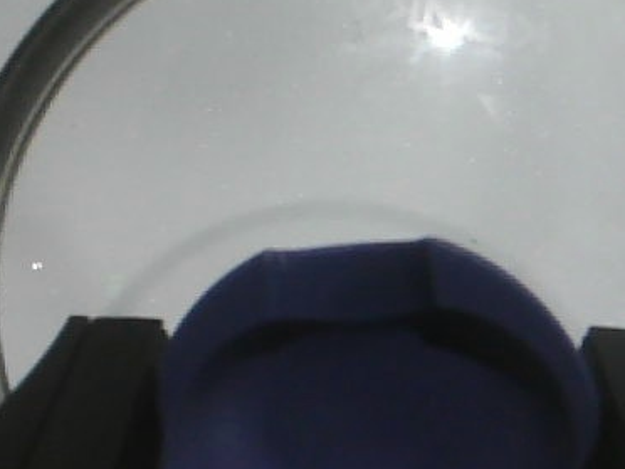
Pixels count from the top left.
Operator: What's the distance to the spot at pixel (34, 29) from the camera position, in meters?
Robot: Around 0.159 m.
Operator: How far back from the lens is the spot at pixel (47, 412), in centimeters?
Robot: Looks like 9.1 cm.
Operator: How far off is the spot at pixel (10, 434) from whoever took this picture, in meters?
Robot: 0.088 m or so.
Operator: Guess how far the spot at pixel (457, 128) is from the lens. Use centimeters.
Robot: Maybe 24.8 cm.
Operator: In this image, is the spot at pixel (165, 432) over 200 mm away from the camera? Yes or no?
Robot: no
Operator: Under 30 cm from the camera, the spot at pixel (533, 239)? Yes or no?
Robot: yes
